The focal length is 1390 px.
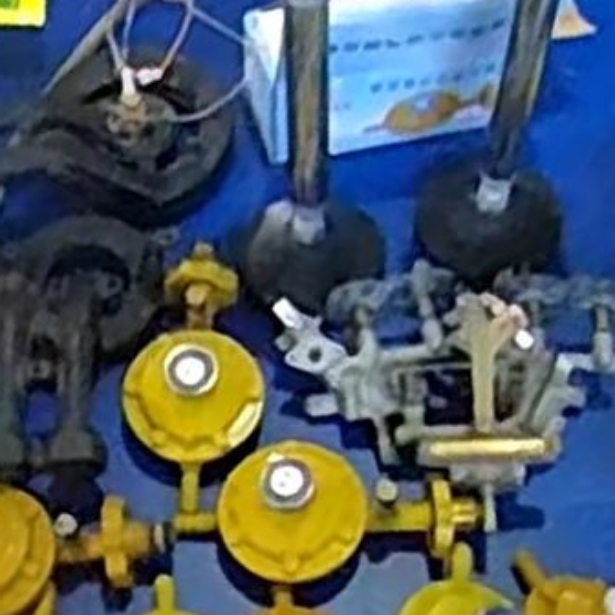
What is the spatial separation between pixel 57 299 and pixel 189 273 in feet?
0.272

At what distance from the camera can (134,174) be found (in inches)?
36.78

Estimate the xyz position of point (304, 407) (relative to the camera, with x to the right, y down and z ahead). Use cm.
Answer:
(-0.2, 6.0, 84.0)

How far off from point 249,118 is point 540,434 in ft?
1.007

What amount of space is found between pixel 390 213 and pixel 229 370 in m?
0.194

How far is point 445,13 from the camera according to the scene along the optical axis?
87.2 cm

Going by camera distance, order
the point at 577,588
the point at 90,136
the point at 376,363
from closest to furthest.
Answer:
the point at 577,588
the point at 376,363
the point at 90,136

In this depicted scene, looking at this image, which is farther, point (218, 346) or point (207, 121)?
point (207, 121)

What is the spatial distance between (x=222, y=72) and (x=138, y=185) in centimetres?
9.7

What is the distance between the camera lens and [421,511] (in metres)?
0.787

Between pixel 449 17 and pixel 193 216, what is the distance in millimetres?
205

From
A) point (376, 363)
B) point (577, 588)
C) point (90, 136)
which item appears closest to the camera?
point (577, 588)

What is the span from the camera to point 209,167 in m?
0.938

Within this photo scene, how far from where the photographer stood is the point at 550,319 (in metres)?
0.861

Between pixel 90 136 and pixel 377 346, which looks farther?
pixel 90 136

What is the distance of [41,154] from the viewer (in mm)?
926

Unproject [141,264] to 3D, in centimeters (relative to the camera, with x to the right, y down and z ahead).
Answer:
(-10.5, -2.7, 87.8)

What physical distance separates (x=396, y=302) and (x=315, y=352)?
0.202 feet

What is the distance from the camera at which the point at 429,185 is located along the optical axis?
3.082ft

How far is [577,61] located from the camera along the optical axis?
1.054 metres

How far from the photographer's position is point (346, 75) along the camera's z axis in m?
0.886

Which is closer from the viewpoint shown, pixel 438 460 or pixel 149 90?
pixel 438 460

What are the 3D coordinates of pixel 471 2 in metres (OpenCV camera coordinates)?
(0.098, -0.183, 0.866)
